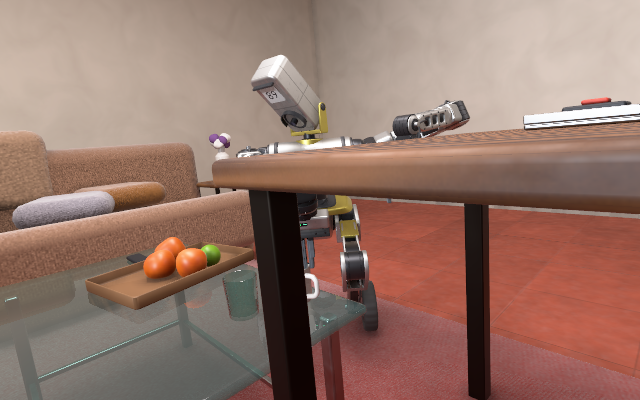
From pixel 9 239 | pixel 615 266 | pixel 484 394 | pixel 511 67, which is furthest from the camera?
pixel 511 67

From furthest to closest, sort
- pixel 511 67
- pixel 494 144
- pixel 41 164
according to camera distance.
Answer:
pixel 511 67
pixel 41 164
pixel 494 144

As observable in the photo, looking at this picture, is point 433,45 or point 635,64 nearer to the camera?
point 635,64

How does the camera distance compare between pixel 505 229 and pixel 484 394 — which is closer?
pixel 484 394

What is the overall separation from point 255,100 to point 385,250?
265.2cm

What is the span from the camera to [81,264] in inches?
69.59

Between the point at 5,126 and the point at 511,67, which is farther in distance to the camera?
the point at 511,67

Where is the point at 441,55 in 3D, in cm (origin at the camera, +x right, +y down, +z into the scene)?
(126.1, -150.0, 368.1)

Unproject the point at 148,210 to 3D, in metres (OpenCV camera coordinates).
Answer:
(-0.973, 0.060, 2.013)

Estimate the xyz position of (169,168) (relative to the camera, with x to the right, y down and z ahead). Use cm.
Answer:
(-121.7, -25.5, 286.8)

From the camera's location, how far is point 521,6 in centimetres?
310.4

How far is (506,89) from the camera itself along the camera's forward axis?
3.30 meters

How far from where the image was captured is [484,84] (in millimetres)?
3432

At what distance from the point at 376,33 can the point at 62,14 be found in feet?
10.16

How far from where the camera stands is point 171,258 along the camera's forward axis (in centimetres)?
105.3

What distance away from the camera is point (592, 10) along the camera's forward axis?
9.097 ft

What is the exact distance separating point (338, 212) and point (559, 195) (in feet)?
4.16

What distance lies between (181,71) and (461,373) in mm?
3655

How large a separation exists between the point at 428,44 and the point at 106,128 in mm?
3289

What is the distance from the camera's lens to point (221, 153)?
120.31 inches

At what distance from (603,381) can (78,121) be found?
3.76 m

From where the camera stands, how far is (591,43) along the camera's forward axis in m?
2.81

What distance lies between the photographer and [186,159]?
2961 millimetres
